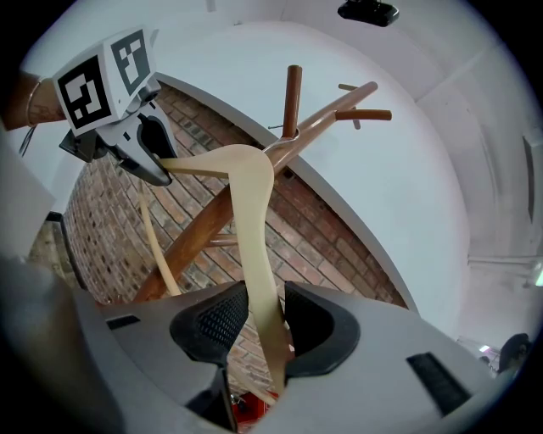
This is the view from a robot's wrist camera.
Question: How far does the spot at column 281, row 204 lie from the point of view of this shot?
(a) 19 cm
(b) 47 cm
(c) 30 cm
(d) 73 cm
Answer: b

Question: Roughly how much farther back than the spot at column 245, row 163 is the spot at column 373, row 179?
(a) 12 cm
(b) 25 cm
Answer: b

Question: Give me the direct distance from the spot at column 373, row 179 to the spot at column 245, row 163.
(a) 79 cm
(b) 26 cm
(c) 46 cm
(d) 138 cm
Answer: c

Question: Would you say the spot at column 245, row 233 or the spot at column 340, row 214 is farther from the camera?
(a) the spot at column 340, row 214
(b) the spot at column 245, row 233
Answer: a

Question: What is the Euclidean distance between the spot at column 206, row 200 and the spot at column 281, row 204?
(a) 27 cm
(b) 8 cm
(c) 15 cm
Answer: a

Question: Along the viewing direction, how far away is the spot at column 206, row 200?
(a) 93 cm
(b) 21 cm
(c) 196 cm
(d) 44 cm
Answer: d

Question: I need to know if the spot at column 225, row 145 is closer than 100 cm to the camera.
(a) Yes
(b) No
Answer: a

